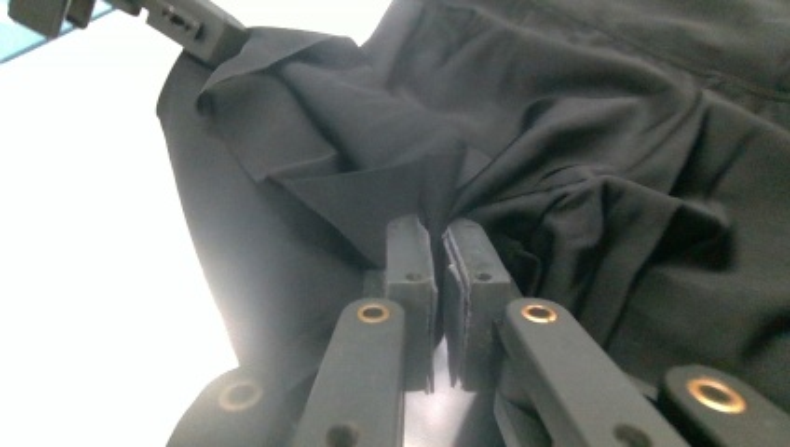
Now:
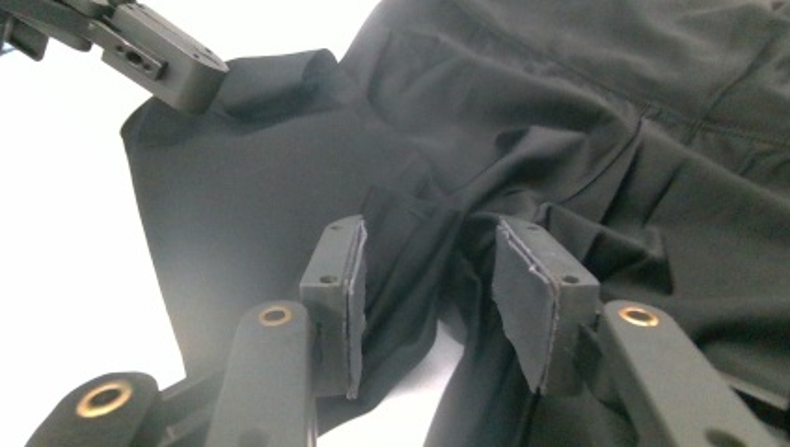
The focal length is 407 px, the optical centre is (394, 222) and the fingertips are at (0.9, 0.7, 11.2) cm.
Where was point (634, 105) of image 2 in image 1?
[692, 75]
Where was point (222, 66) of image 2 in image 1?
[245, 28]
